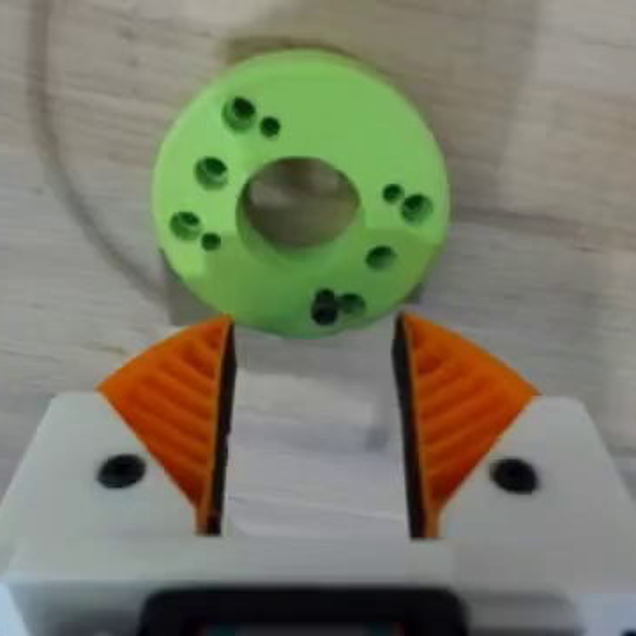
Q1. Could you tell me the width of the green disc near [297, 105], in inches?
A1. 3.4 in.

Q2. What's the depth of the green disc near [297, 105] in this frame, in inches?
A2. 6.9 in.

